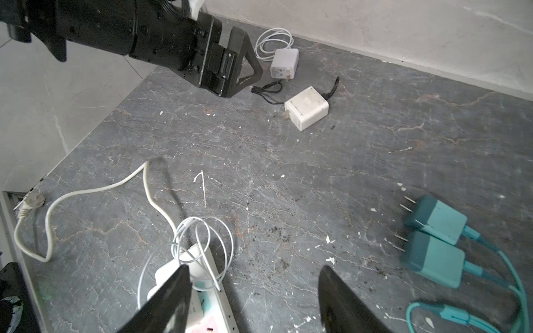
(1) If the gripper moves 30 centimeters straight forward, do its fingertips overshoot the position level with the white plug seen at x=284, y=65? (yes/no)
Solution: No
(2) In image coordinates, is the end effector's position left of the white plug? (yes/no)
Solution: Yes
(3) Moving left or right — which one takes the gripper away from the white power strip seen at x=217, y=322?
Solution: Right
(4) Tell me whether the white power strip has to head closer to the camera or farther from the camera to reach the white plug.
Solution: Farther
